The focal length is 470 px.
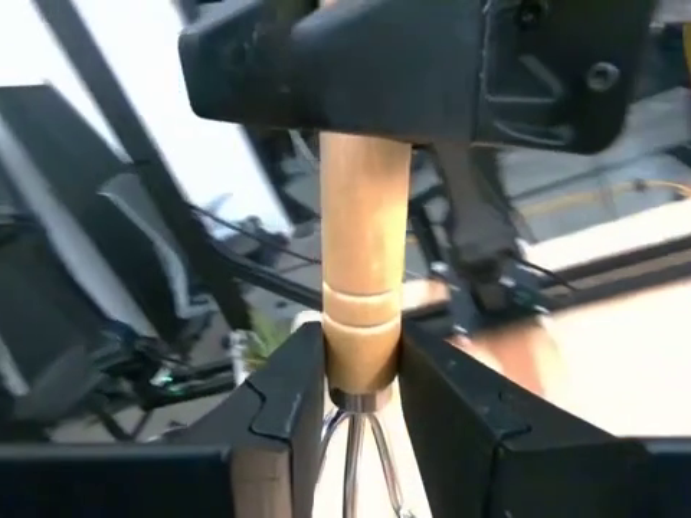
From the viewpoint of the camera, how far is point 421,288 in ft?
2.647

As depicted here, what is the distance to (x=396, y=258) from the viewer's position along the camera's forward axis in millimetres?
93

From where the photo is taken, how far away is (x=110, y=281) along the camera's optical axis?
243.4 centimetres

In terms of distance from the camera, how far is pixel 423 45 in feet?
0.235

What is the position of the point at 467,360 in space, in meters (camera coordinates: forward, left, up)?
(0.084, -0.022, -0.018)

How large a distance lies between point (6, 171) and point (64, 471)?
3.177 m

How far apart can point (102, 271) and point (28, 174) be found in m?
0.670

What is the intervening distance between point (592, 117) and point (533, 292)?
58.1 centimetres

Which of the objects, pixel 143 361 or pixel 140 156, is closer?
pixel 140 156

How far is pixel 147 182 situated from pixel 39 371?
61.16 inches

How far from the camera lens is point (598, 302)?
61.8 cm

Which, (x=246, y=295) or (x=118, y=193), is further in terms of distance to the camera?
(x=118, y=193)

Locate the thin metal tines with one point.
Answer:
[351,453]

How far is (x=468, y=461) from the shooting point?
0.225 ft

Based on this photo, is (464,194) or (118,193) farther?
(118,193)

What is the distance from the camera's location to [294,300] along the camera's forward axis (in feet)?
2.227

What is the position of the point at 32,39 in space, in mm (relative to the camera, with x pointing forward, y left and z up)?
(2713, 1899, 1330)

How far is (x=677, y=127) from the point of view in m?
2.912
